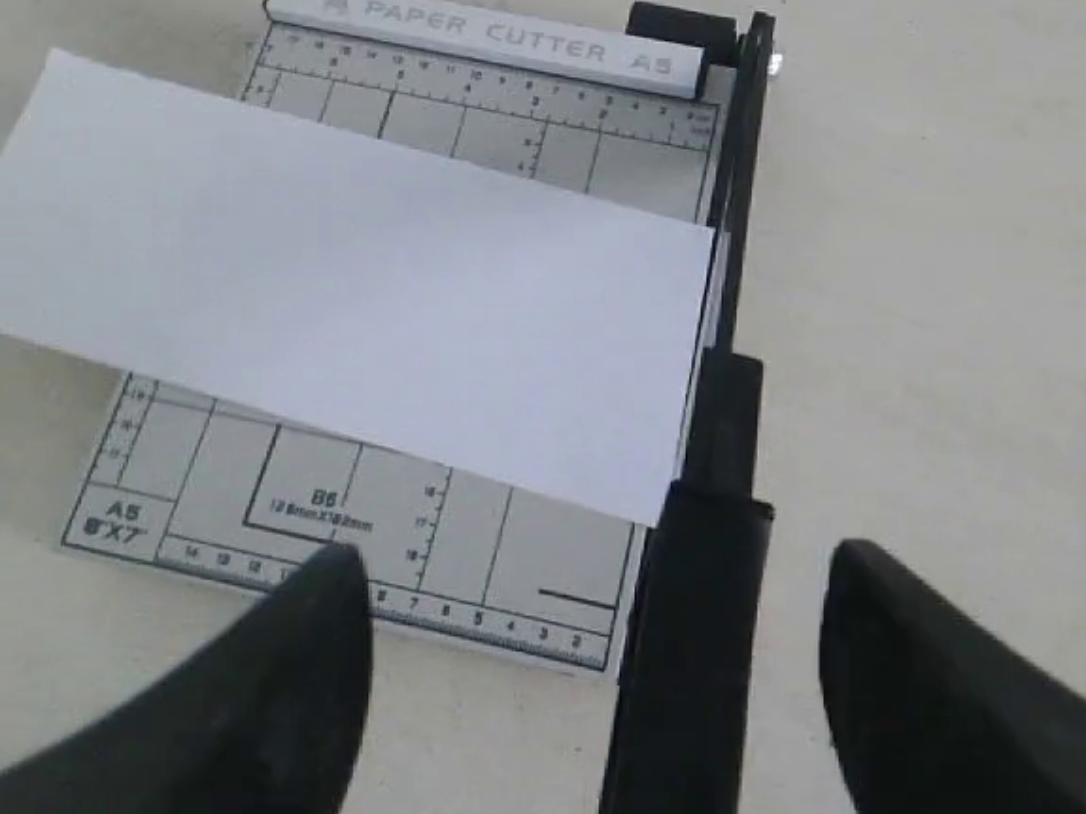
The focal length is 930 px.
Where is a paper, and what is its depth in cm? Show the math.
Location: (446, 312)
Endpoints: (307, 424), (384, 144)
Size in pixels = sqrt((384 - 307)^2 + (424 - 144)^2) = 290 px
Actual size: about 10.5 cm
Distance = focal length * actual size / size in pixels = 930 * 10.5 / 290 = 33.7 cm
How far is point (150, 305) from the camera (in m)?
0.316
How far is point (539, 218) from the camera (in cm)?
32.6
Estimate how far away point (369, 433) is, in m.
0.301
